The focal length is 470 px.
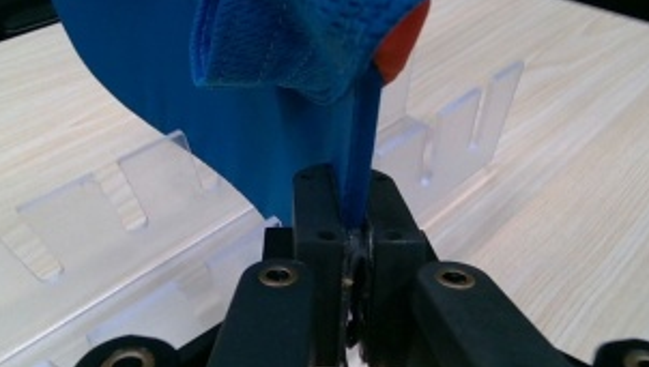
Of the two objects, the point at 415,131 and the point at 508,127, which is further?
the point at 508,127

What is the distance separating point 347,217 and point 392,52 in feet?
0.10

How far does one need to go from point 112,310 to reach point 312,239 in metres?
0.16

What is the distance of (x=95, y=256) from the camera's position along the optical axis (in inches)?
7.57

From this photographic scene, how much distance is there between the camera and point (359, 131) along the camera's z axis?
0.09 m

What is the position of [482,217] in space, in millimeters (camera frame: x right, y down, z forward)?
(82, 18, 249)

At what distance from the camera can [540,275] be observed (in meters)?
0.22

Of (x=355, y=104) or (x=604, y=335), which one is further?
(x=604, y=335)

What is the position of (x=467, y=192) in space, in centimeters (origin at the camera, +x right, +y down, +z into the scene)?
(7.9, 0.5, 26.2)

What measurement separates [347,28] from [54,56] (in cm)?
38.5

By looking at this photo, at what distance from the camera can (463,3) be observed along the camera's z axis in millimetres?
444

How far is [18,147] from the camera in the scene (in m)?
0.29

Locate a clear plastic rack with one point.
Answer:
[48,247]

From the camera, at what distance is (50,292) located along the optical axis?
0.19 metres

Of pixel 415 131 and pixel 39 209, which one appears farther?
pixel 415 131

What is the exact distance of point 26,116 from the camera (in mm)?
312

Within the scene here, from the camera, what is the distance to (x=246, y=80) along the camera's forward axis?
3.88 inches

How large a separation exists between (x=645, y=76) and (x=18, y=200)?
0.43m
